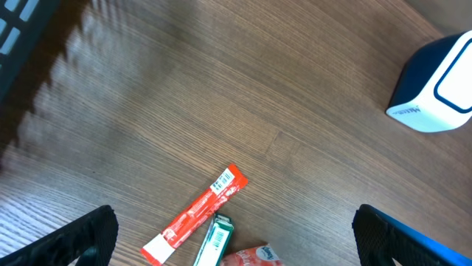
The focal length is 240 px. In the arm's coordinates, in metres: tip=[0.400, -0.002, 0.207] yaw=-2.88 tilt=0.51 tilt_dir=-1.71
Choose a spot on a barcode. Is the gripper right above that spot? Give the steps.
Barcode: at (226, 176)
Spot straight below the gripper: (199, 161)
Gap right in the picture ~ 0.035 m
Gap up in the picture ~ -0.020 m
Picture right, in the arm's axes = (cos(yaw), sin(yaw)) = (cos(-2.88), sin(-2.88)) = (-0.966, -0.259)
Picture up, in the arm's axes = (-sin(yaw), cos(yaw)) = (0.259, -0.966)
Move = gap right * picture right + gap up * picture up = 0.035 * (-0.966, -0.259) + (-0.020) * (0.259, -0.966) = (-0.039, 0.010) m
Goal = tip + move = (0.400, -0.002) + (-0.039, 0.010) = (0.361, 0.008) m
Length of the move = sqrt((-0.039)**2 + 0.010**2) = 0.040 m
Lined up (within 0.02 m)? 0.040 >= 0.02, so no
